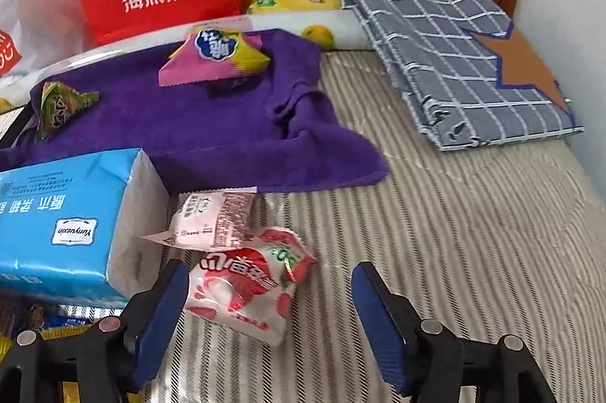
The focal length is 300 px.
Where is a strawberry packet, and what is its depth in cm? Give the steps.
Pixel: (249, 286)
Opposite edges: (202, 256), (294, 293)
Apparent size = sqrt((294 - 202)**2 + (293 - 256)**2) = 99 px
Real size ~ 5.1 cm
Depth = focal length * real size / apparent size = 300 * 5.1 / 99 = 15.5 cm
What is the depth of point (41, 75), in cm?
32.3
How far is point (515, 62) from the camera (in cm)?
26.1
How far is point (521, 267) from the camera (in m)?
0.15
